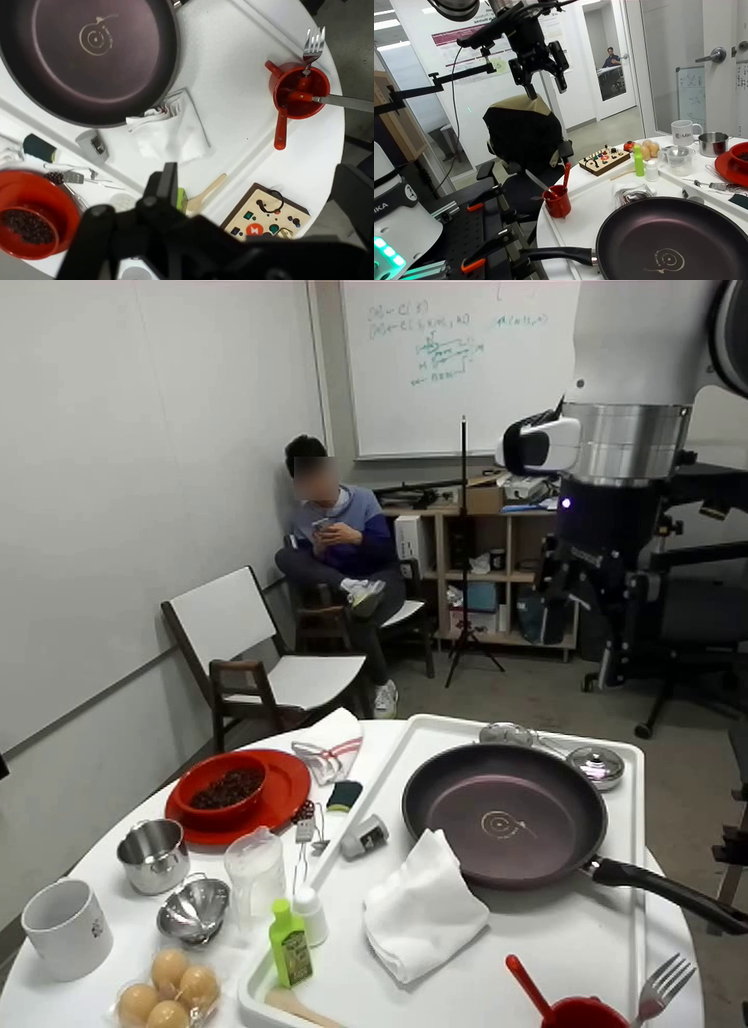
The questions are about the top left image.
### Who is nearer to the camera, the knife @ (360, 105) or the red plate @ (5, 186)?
the knife

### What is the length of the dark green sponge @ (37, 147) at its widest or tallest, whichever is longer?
around 0.073 metres

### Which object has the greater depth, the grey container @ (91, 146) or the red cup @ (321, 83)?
the grey container

